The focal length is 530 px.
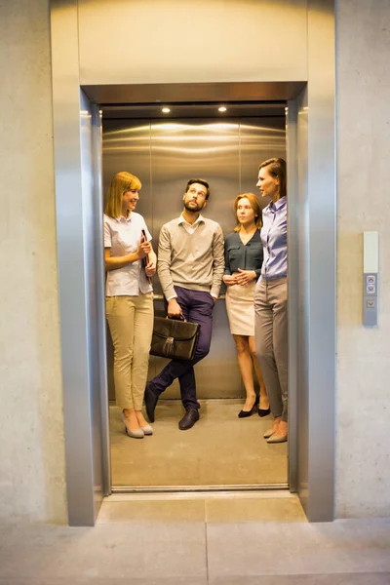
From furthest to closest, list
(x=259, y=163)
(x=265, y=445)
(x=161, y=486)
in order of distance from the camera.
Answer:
(x=259, y=163), (x=265, y=445), (x=161, y=486)

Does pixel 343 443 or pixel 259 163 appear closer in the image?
pixel 343 443

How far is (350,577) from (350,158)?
1.85 metres

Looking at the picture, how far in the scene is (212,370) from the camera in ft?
15.3

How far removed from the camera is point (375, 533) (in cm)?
252

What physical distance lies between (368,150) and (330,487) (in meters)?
1.66

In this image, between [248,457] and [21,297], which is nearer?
[21,297]

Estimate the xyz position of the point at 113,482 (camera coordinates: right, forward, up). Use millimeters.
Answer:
(-479, 3104, -1116)

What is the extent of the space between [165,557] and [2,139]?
2.07 meters

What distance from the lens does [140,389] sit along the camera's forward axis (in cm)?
385

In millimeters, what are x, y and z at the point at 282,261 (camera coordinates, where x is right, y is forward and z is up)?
(567, 3428, 200)

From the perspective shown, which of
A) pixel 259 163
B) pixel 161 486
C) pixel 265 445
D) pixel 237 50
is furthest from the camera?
pixel 259 163

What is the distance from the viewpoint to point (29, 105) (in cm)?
250

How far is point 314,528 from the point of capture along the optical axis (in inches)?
101

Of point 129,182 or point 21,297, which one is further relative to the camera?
point 129,182

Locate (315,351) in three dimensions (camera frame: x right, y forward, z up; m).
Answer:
(0.59, 2.58, -0.29)

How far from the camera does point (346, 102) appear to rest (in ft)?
8.20

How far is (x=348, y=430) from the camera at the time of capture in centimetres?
263

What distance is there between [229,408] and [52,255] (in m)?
2.45

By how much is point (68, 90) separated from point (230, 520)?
2227 millimetres

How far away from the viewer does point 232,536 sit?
8.18ft

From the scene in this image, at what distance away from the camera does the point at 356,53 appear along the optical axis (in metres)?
2.48

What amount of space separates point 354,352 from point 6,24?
2.28 meters
